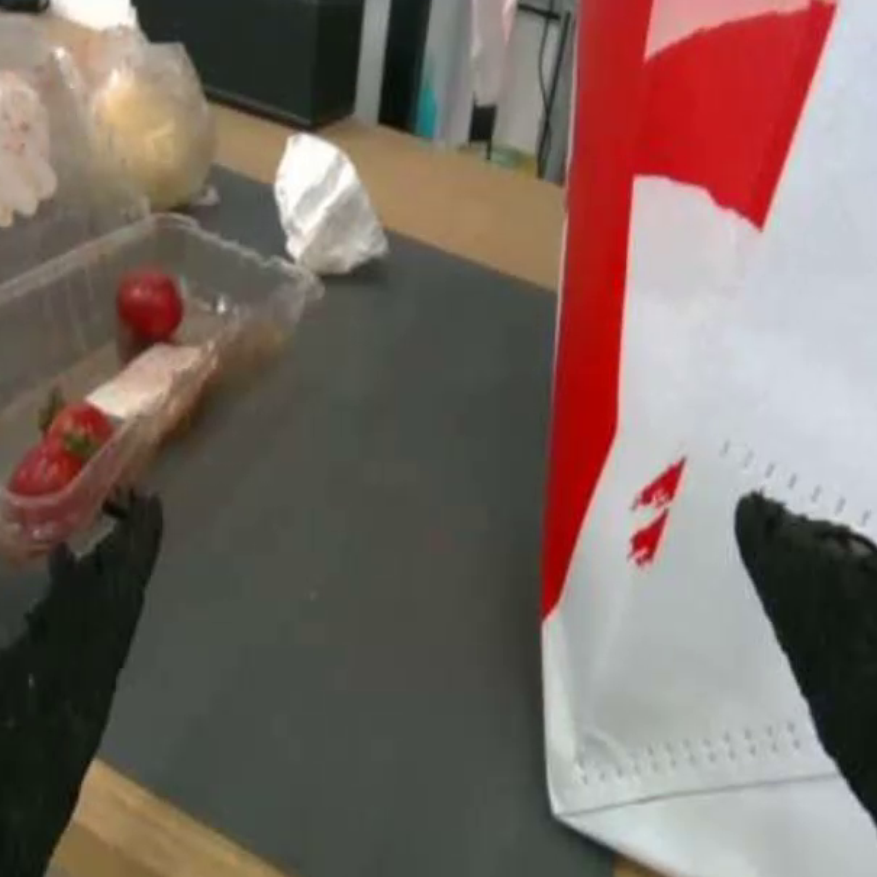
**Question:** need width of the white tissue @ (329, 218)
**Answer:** About 5.1 cm

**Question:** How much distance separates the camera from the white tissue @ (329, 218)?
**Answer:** About 41.7 cm

